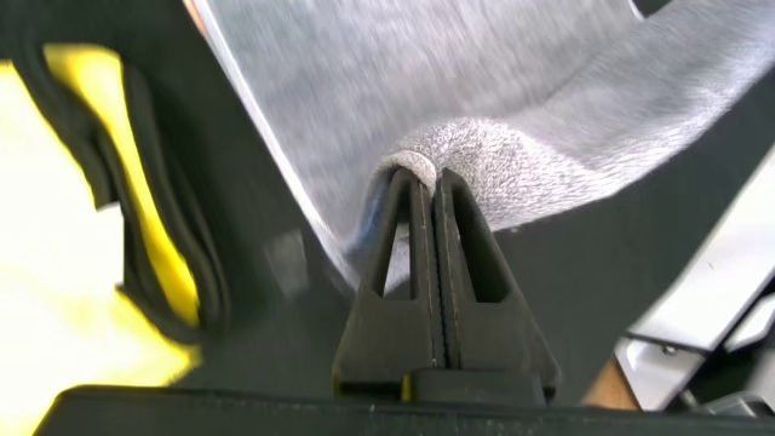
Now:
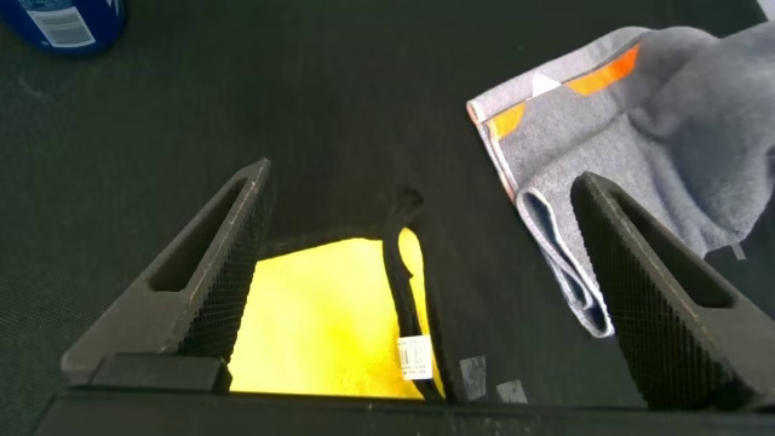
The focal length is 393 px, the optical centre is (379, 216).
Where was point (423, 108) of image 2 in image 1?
out of view
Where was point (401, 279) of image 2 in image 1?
[77, 131]
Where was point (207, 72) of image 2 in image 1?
out of view
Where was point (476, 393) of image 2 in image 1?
[292, 283]
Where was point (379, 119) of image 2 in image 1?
out of view
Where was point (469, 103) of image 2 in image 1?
out of view
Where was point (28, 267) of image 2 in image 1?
out of view
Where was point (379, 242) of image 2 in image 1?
[16, 73]
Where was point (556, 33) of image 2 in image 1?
out of view
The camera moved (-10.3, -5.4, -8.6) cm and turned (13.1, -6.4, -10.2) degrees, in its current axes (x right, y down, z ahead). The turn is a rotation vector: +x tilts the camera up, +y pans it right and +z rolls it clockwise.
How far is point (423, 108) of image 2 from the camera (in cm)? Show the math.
In image 1: out of view, so can't triangulate
Estimated depth ≈ 32.7 cm
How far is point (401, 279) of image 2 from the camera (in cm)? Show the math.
In image 1: (77, 131)
Lens distortion: small
Without the rotation = (77, 131) rotated by (-13.1, 6.4, 10.2) degrees = (160, 182)
Parallax in x = 160 - 401 = -241 px
Pixels from centre = 160 - 379 = -219 px
Depth = (focal length × move right - pixels from centre × move ahead) / parallax = (393 × (-10.3) - (-219) × (-8.6)) / (-241) = (-4047.9 - 1883.4) / (-241) = -5931.3 / (-241) = 24.6 cm
